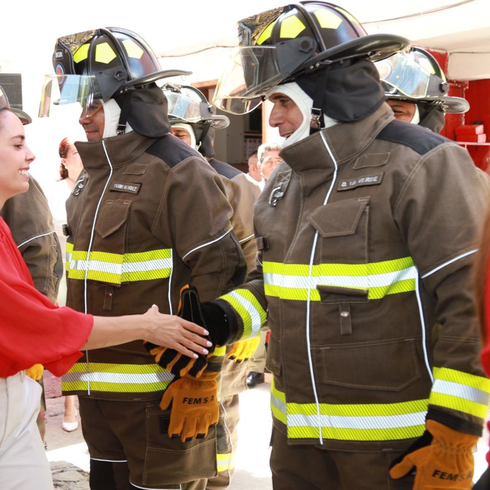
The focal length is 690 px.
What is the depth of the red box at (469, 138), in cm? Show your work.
Edge pixels: (456, 139), (486, 138)
Real span ≈ 37.7 cm
Span in pixels = √((486 − 456)² + (139 − 138)²) = 30 px
Distance = focal length × real span ÷ span in pixels = 690 × 37.7 ÷ 30 = 867.1 cm
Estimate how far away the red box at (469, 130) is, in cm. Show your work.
Edge pixels: (454, 130), (484, 129)
Real span ≈ 36.5 cm
Span in pixels = √((484 − 454)² + (130 − 129)²) = 30 px
Distance = focal length × real span ÷ span in pixels = 690 × 36.5 ÷ 30 = 839.5 cm
